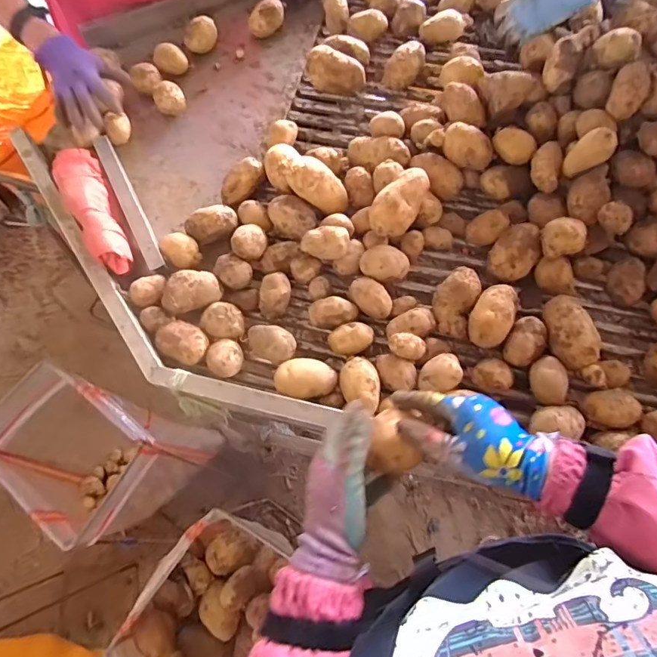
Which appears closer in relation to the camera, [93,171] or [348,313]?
[348,313]

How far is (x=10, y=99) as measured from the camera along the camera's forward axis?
1498 mm

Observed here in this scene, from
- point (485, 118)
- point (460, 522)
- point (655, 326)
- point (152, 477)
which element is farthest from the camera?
point (460, 522)

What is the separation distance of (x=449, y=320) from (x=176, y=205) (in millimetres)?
510

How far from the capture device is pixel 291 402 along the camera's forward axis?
0.633 metres

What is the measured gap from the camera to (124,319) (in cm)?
70.1

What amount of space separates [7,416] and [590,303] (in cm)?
102.8

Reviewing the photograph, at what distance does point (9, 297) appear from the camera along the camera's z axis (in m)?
1.684

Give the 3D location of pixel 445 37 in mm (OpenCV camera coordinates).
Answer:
(234, -584, 928)

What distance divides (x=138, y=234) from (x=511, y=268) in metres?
0.583

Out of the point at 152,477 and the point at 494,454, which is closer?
the point at 494,454

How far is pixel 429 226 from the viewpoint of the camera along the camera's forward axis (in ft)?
2.462

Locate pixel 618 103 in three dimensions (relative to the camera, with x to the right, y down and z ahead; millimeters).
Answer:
(429, -332, 681)

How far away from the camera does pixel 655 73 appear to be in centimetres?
68.4

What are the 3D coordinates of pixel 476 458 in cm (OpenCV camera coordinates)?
(13.6, 11.9, 43.2)

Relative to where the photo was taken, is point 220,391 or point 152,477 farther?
point 152,477

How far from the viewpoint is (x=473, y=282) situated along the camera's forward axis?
2.250 feet

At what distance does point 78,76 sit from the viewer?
826mm

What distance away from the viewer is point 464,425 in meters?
0.444

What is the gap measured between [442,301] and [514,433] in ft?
0.908

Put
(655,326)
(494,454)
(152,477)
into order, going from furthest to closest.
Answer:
1. (152,477)
2. (655,326)
3. (494,454)

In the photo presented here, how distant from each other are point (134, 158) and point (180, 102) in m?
0.138

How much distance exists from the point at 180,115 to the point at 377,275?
0.535 metres
